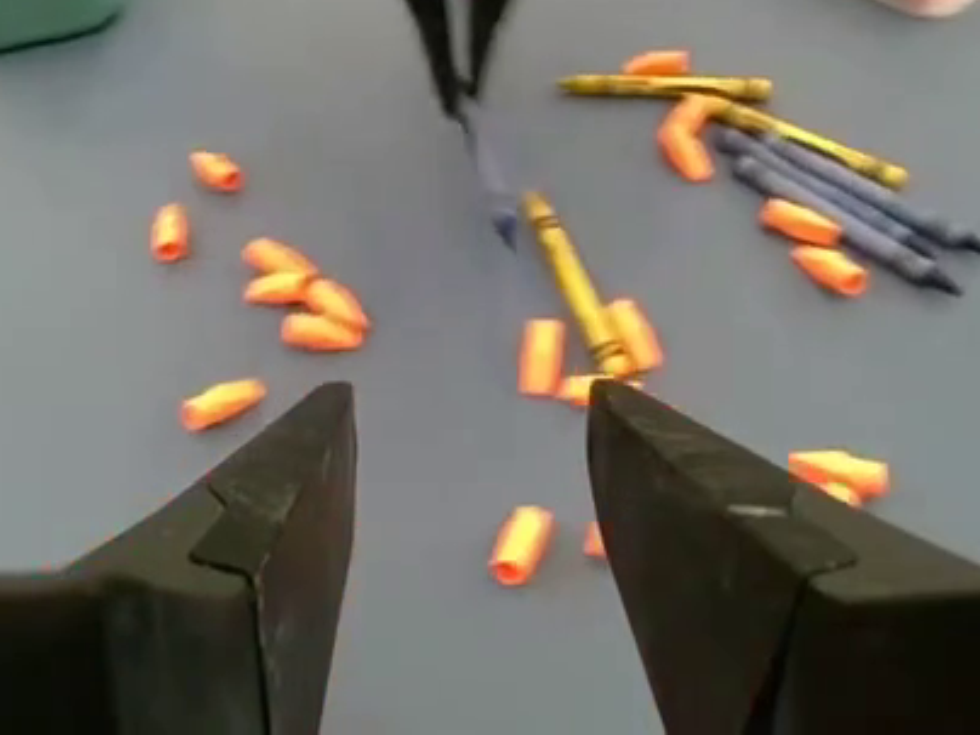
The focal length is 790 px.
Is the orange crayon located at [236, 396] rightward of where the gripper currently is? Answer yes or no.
no
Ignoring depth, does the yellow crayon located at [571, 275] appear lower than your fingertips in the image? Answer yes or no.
no
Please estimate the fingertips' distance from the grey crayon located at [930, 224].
26.3 centimeters
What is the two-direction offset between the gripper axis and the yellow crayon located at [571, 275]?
5.1 centimeters to the right, then 3.7 centimeters down
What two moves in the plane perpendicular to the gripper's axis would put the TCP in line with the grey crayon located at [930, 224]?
18.6 centimeters to the right, then 2.1 centimeters down
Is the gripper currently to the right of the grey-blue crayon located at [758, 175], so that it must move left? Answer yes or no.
no
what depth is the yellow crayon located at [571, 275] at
28.5 centimeters
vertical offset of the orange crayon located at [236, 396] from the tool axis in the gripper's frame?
7.0 centimeters down
